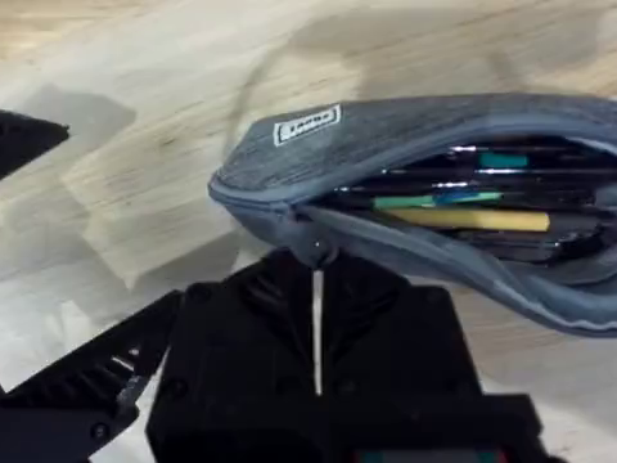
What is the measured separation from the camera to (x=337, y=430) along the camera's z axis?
9.4cm

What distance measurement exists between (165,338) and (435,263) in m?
0.130

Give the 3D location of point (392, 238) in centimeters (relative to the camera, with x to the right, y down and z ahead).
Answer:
(4.0, 0.3, 22.4)

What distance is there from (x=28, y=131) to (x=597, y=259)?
29.3 centimetres

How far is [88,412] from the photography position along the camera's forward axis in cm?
19.0

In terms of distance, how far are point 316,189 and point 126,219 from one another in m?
0.170

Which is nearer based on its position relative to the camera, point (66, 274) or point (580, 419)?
point (580, 419)

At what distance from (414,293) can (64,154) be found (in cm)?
26.8

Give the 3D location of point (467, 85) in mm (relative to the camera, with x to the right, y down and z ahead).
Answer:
(91, -84, 267)

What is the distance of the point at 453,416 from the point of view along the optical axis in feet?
0.315

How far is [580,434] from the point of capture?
0.302 meters

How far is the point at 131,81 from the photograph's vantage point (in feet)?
0.966

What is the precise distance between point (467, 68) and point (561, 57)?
0.050 metres

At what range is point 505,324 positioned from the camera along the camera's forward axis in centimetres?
29.4

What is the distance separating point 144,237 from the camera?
0.316 metres

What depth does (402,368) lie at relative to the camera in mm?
112

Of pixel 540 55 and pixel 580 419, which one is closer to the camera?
pixel 540 55

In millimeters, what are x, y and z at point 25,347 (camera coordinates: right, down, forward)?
(-208, 86, 349)

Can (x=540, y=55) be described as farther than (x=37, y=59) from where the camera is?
No

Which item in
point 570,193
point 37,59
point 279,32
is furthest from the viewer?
point 37,59

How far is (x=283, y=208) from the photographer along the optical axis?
21.7 centimetres

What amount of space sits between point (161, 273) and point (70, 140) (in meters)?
0.105

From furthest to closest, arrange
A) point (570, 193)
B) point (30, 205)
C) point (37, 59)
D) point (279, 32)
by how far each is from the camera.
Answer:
point (30, 205) → point (37, 59) → point (279, 32) → point (570, 193)
